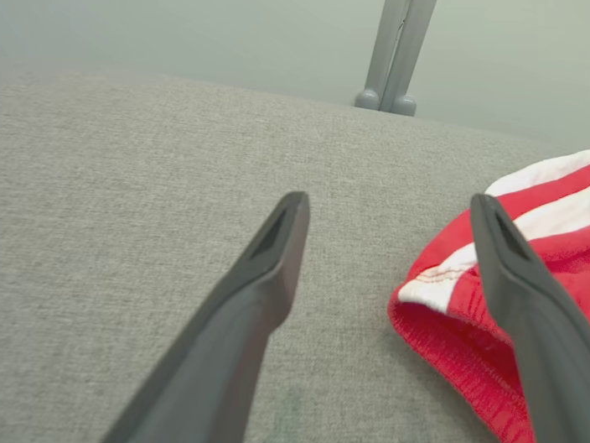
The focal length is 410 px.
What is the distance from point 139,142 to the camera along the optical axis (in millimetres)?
265

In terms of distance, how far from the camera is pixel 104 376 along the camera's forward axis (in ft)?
0.541

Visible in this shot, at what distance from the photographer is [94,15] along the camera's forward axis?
59.4 centimetres

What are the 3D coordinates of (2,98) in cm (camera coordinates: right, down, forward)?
(-18.5, -7.9, 29.0)

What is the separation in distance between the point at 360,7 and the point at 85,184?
0.483m

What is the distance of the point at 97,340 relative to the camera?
0.174 metres

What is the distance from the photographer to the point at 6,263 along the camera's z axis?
19.6cm

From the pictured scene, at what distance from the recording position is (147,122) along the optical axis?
0.929 feet

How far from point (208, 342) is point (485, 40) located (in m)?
0.669

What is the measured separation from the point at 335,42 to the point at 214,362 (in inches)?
24.13

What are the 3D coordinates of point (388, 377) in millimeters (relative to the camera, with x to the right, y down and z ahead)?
(38, 64, 169)

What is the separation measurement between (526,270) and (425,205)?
18.1cm

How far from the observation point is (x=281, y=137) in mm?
288

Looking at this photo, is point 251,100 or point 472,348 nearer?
point 472,348

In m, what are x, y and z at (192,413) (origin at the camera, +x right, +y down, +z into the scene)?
(-0.014, 0.027, 0.063)

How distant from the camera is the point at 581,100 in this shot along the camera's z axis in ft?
2.087

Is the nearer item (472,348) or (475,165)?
(472,348)

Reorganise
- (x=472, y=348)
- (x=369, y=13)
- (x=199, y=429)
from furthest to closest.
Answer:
1. (x=369, y=13)
2. (x=472, y=348)
3. (x=199, y=429)

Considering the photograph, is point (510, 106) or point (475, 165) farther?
point (510, 106)

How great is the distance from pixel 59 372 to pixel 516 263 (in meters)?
0.160

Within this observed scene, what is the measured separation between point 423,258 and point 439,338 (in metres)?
0.037

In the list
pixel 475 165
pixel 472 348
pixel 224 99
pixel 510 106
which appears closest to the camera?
pixel 472 348

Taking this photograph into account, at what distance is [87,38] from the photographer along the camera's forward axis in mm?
616
